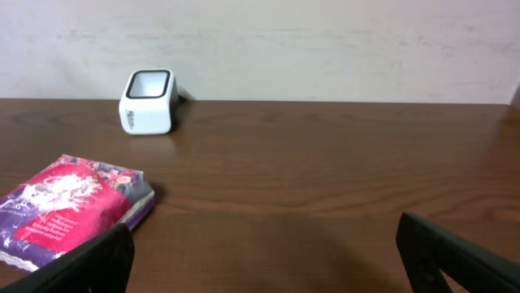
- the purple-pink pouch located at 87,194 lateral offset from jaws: 0.17m left
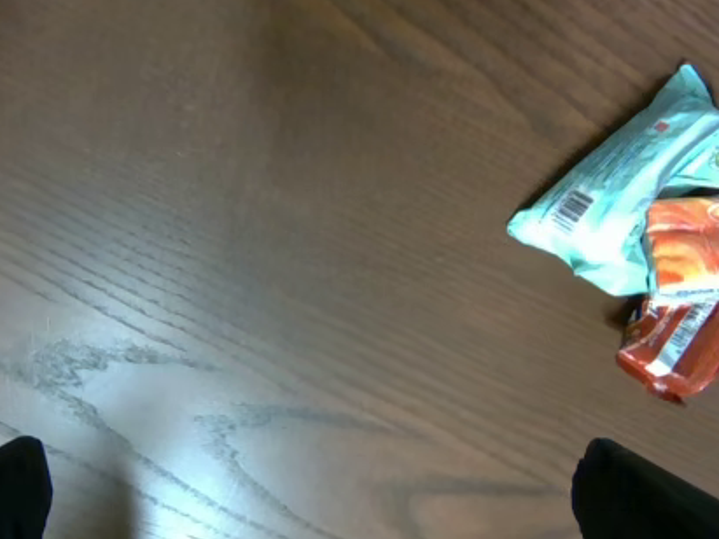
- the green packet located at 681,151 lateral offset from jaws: 0.17m right
